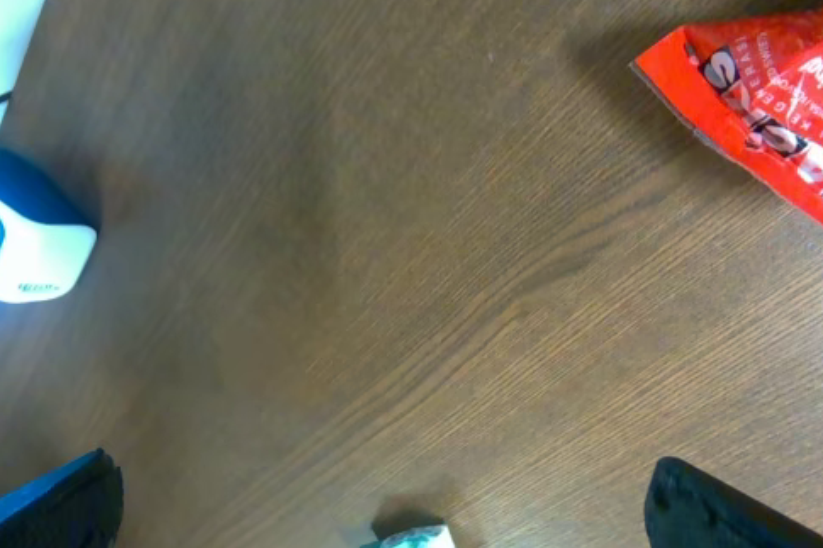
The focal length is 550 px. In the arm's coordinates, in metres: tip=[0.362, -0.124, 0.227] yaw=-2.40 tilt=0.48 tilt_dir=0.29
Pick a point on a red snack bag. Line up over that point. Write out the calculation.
Red snack bag: at (800, 87)
Where the gripper would land: (565, 258)
Gap right in the picture ≈ 0.086 m
Gap up in the picture ≈ 0.081 m
Picture right, in the arm's axes = (cos(yaw), sin(yaw)) = (cos(-2.40), sin(-2.40)) = (-0.737, -0.675)
Picture up, in the arm's axes = (-sin(yaw), cos(yaw)) = (0.675, -0.737)
Move = gap right × picture right + gap up × picture up = 0.086 × (-0.737, -0.675) + 0.081 × (0.675, -0.737) = (-0.009, -0.118) m
Target = tip + move = (0.362, -0.124) + (-0.009, -0.118) = (0.353, -0.242) m
Length of the move = √((-0.009)² + (-0.118)²) = 0.118 m
Already lined up (within 0.02 m)? 0.118 ≥ 0.02, so no
